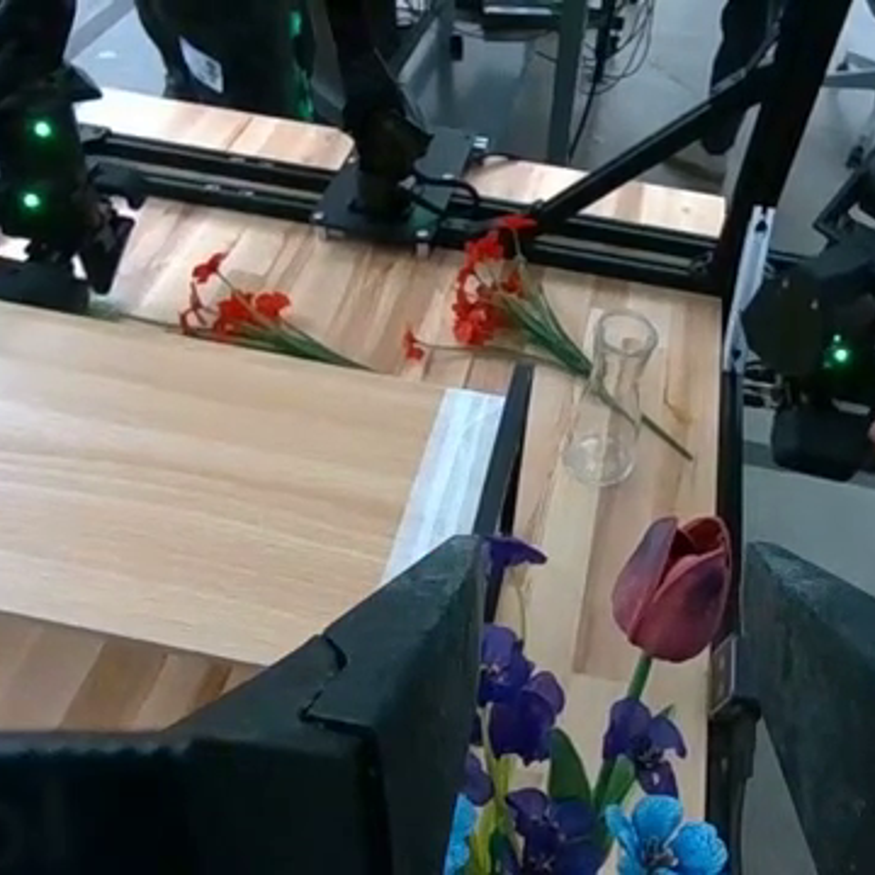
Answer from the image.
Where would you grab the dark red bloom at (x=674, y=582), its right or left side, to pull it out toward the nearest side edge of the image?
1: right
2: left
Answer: 1
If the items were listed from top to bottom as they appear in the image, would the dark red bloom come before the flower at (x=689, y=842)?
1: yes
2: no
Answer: 1
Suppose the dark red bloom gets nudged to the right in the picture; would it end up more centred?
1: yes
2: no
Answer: 2
